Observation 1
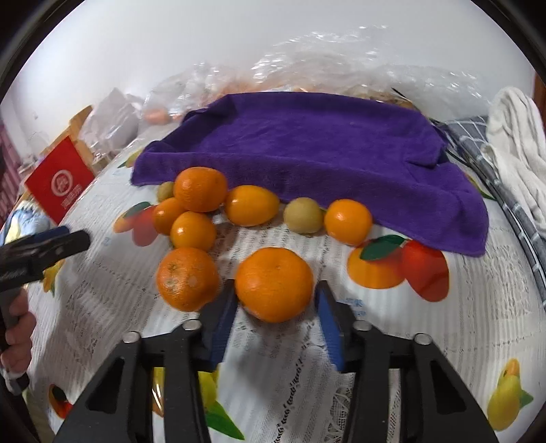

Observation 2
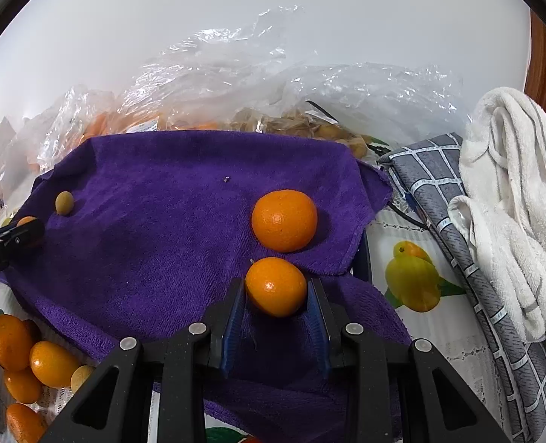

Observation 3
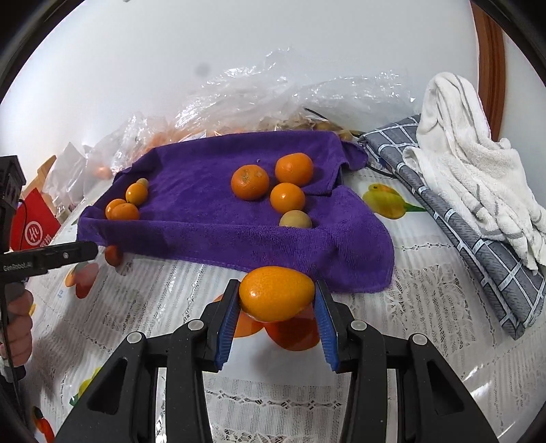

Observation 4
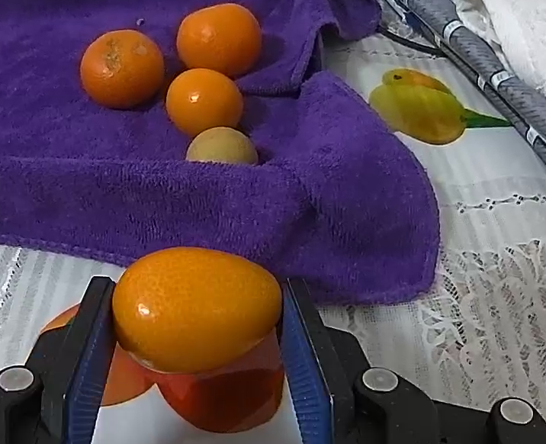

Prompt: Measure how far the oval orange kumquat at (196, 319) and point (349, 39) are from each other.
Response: 8.7 inches

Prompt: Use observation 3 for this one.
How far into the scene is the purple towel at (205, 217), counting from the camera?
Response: 8.4 inches

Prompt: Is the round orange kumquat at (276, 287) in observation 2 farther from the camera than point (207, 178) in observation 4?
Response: Nope

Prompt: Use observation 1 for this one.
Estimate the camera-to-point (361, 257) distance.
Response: 5.4 inches

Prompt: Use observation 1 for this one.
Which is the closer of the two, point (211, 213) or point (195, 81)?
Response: Point (211, 213)

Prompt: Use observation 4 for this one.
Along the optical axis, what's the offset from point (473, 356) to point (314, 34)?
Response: 2.5 inches

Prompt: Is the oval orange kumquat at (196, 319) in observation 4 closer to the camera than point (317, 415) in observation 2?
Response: Nope

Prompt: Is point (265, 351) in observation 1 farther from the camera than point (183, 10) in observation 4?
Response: Nope

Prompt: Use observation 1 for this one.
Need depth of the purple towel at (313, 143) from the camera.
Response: 9.0 inches

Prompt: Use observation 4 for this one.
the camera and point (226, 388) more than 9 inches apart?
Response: Nope

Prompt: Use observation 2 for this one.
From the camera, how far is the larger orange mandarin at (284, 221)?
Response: 5.4 inches

